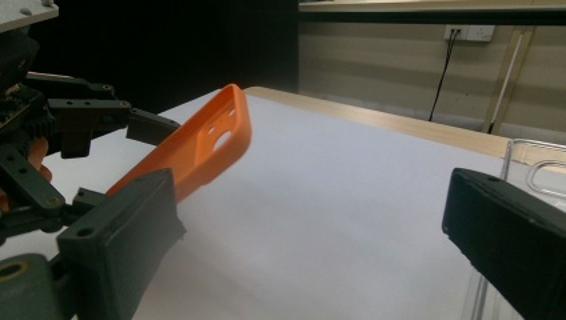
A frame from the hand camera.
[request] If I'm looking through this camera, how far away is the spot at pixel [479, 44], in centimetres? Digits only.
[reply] 119.6
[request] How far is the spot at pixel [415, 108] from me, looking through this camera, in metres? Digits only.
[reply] 1.476
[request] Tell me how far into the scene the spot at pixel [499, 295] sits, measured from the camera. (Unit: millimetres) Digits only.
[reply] 204
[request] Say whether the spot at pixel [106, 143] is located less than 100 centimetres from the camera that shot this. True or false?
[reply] true
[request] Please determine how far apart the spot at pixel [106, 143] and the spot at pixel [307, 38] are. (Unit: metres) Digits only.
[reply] 1.427
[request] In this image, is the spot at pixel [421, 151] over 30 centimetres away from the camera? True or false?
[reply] true
